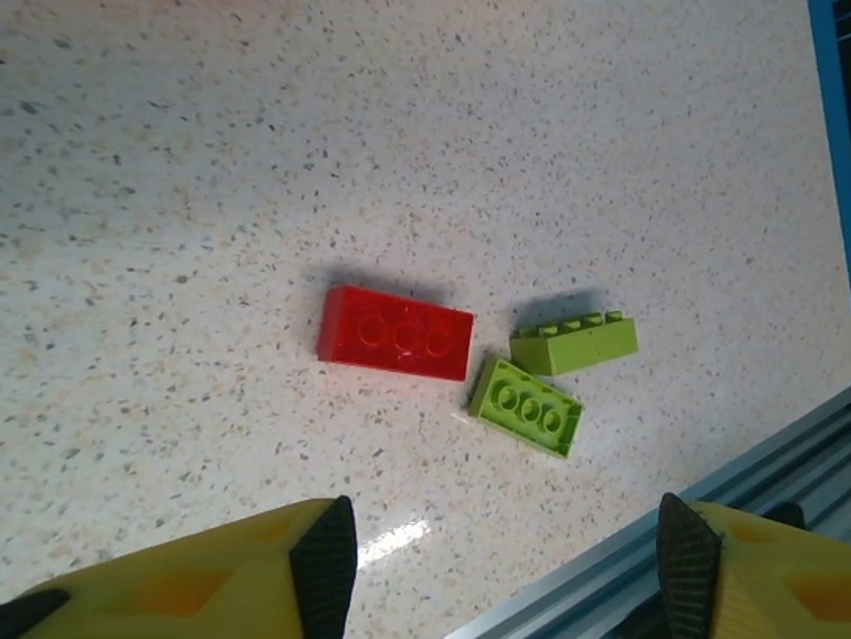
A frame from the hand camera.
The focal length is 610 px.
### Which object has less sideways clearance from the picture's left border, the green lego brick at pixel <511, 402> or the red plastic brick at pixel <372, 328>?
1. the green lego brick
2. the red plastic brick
2

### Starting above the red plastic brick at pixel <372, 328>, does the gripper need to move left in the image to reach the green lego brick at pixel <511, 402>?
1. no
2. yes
1

